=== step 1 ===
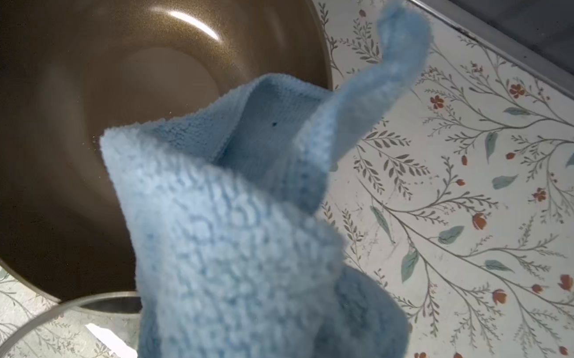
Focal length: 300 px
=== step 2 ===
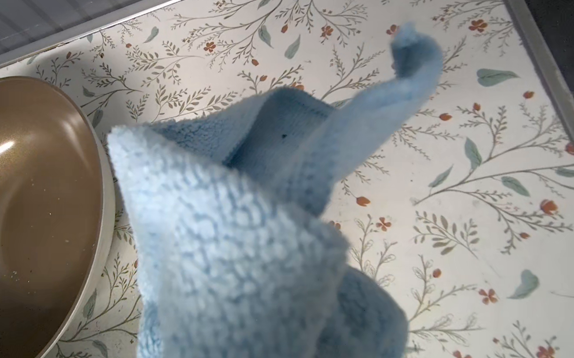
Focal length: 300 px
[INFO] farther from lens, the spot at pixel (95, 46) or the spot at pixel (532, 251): the spot at pixel (95, 46)
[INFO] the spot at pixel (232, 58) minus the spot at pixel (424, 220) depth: 48 mm
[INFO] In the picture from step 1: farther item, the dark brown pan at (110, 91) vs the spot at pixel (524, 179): the spot at pixel (524, 179)
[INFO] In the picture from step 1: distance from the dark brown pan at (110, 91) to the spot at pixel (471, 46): 408 mm
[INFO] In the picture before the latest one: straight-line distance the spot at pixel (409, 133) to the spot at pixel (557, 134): 167 mm
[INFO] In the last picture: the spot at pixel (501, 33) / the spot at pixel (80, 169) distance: 484 mm
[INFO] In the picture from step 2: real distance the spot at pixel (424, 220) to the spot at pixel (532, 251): 81 mm
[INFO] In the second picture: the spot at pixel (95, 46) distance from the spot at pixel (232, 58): 217 mm
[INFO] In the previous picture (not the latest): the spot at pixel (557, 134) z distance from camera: 405 mm
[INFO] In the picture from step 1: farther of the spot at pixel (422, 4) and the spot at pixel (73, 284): the spot at pixel (422, 4)
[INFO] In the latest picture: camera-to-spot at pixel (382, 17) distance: 357 mm
